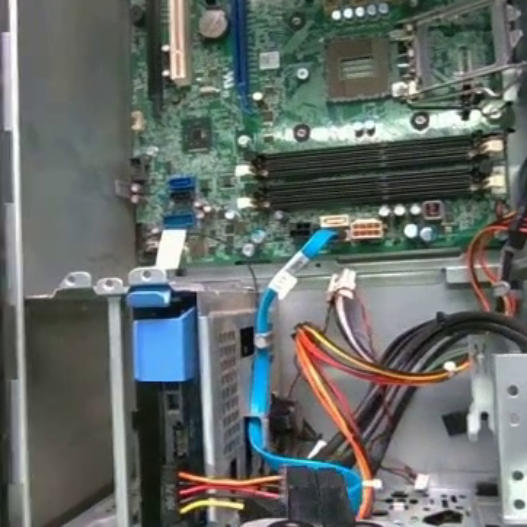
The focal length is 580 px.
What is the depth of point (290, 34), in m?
0.388
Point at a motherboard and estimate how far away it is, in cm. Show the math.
Pixel: (322, 60)
Endpoints: (133, 89), (501, 89)
Size in pixels = 501 - 133 = 368 px
Real size ≈ 24.9 cm
Distance = focal length * real size / size in pixels = 580 * 24.9 / 368 = 39.2 cm
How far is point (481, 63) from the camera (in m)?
0.357
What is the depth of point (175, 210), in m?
0.401
